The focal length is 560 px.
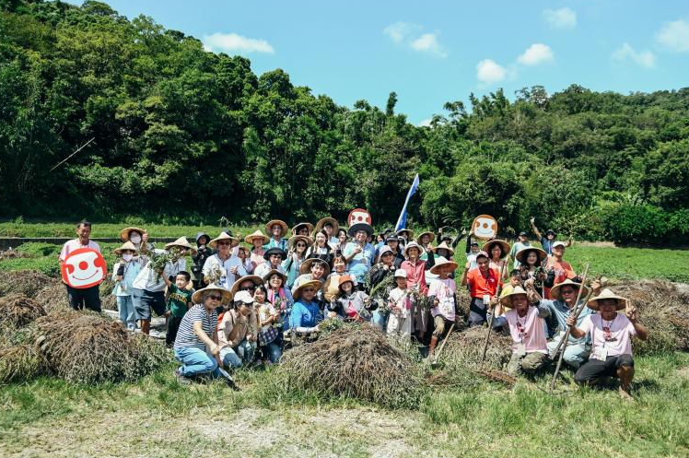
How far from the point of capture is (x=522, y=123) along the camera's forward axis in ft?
175

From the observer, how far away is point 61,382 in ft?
21.3

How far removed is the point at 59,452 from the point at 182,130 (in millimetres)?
29406

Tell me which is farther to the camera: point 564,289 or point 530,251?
point 530,251

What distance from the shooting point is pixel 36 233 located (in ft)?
80.3

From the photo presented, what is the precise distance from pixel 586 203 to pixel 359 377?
3393cm

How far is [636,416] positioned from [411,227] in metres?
28.1

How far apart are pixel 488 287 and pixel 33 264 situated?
1111 cm

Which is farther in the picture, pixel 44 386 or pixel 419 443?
pixel 44 386

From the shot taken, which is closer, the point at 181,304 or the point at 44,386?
the point at 44,386

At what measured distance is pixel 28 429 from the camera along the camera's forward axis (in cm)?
538

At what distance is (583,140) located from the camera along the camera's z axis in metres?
48.7

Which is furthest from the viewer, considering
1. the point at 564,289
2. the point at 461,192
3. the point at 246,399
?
the point at 461,192

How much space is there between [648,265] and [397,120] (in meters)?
20.6

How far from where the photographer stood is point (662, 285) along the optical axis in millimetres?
11901

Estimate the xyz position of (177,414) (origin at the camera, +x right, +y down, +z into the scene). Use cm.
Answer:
(-175, 193, 586)

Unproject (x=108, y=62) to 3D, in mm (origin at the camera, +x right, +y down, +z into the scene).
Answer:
(-14778, -10431, 34852)

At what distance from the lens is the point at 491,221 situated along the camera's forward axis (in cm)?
1170

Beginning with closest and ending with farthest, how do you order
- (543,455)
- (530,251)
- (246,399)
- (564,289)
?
(543,455)
(246,399)
(564,289)
(530,251)

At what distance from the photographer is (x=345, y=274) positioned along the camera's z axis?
28.0ft

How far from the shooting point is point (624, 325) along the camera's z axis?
683 centimetres

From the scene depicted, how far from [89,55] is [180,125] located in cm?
711

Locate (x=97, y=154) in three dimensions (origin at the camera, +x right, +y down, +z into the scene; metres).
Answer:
(-15.05, -4.54, 33.98)
